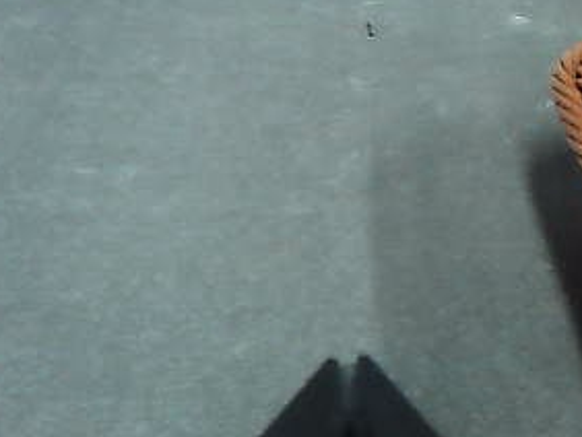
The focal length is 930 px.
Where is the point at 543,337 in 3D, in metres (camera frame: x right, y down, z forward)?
(0.080, 0.037, 0.294)

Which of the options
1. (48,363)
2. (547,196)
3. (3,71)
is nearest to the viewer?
(48,363)

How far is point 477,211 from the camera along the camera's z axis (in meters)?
0.346

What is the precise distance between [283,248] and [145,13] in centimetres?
20.9

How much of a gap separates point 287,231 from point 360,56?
0.139 metres

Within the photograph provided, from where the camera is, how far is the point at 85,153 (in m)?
0.384

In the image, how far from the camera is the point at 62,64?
1.454 feet

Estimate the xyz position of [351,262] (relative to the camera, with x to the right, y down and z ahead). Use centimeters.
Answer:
(2.1, 1.5, 32.5)

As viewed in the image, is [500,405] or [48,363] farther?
[48,363]

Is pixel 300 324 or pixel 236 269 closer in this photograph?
pixel 300 324

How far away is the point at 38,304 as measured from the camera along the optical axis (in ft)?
1.032

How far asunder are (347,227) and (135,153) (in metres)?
0.098

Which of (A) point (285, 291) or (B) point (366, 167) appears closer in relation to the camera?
(A) point (285, 291)

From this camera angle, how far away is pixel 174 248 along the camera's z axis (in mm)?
334

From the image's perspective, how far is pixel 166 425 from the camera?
0.273 metres

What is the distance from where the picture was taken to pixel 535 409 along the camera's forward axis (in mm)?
271

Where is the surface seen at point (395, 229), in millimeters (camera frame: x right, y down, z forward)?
(38, 4, 340)

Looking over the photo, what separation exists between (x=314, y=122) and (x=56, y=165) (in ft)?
0.349

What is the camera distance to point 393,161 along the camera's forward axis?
37.4 cm

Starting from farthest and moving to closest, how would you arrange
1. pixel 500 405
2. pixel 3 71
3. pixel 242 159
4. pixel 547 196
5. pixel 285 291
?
pixel 3 71 > pixel 242 159 > pixel 547 196 > pixel 285 291 > pixel 500 405

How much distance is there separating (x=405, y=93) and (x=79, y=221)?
156mm

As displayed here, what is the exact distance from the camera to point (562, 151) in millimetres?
376

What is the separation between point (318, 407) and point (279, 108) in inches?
12.07
